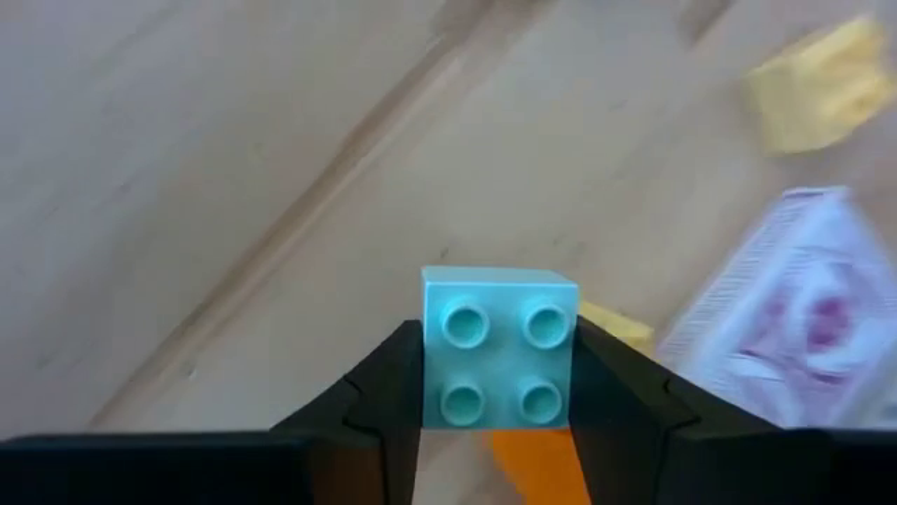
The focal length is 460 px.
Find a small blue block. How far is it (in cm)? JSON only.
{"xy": [499, 310], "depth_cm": 9.1}
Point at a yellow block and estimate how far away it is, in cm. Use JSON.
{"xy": [820, 89], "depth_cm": 14.2}
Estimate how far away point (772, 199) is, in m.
0.165
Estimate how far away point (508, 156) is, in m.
0.140
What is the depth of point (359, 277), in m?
0.132
